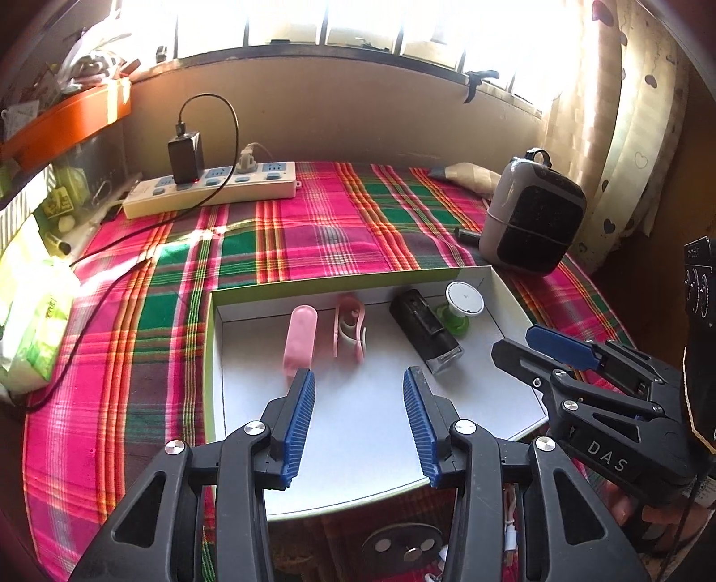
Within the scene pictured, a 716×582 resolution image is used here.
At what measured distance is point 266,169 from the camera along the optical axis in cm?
33.0

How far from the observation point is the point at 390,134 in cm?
47.0

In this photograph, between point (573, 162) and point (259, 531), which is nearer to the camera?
point (259, 531)

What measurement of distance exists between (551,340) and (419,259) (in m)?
0.163

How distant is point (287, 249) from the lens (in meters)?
0.261

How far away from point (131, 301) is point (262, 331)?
5.50 inches

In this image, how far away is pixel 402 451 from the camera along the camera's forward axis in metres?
0.154

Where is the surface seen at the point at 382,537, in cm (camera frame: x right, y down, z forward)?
(1.3, 11.8, 10.2)

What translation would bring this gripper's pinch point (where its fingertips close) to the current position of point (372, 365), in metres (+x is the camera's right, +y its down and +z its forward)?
(0.011, 0.008, 0.062)

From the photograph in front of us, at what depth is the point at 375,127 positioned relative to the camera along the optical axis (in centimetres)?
45.6

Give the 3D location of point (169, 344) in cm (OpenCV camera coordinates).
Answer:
(-14.6, 3.1, 17.6)

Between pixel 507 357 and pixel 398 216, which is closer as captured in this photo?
pixel 507 357

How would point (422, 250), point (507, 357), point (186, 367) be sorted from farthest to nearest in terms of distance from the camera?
point (422, 250)
point (186, 367)
point (507, 357)

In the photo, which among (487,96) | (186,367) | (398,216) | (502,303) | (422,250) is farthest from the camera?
(487,96)

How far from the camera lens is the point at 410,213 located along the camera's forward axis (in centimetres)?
34.9

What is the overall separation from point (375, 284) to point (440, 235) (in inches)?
6.23

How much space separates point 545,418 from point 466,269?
0.147m

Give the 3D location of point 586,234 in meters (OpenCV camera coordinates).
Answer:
(0.747, -0.228, 0.651)

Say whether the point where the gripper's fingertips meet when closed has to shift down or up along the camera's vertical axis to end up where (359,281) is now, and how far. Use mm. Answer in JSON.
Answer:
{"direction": "up", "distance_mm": 52}

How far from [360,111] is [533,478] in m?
0.556

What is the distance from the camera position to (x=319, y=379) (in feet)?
0.589

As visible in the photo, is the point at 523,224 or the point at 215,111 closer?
the point at 523,224

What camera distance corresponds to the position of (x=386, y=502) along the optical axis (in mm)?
132

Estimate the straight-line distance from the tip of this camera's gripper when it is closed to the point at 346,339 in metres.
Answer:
0.060

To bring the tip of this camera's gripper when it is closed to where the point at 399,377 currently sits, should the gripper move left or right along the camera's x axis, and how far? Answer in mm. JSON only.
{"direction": "right", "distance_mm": 29}

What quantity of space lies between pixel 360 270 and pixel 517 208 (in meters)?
0.174

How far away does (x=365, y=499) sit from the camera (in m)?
0.108
